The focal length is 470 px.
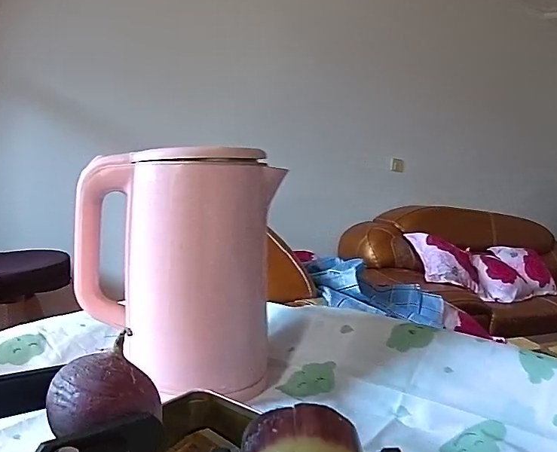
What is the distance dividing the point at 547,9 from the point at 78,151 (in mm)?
3895

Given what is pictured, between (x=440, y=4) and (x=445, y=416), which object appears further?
(x=440, y=4)

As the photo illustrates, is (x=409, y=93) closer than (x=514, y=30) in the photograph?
Yes

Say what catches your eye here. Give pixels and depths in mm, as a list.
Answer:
- turnip [101, 392]: 159 mm

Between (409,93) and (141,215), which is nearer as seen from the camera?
(141,215)

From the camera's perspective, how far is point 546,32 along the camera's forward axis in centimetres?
347.4

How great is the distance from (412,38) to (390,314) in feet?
7.49

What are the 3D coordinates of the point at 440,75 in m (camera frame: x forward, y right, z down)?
(3.088, 1.124, -1.137)

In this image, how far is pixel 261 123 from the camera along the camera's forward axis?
2657 mm

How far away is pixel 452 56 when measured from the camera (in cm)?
311.4

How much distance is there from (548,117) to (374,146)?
1.92m

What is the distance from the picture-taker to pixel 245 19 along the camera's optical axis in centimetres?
255.1

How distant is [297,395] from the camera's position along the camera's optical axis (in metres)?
0.41

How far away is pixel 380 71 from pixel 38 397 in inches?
120.01

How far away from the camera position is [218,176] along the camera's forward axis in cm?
37.8

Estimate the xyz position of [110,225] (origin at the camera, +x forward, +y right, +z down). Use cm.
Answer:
(232.2, -87.4, -3.3)

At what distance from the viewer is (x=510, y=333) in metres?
2.19

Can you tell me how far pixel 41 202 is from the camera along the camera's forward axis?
2241 millimetres
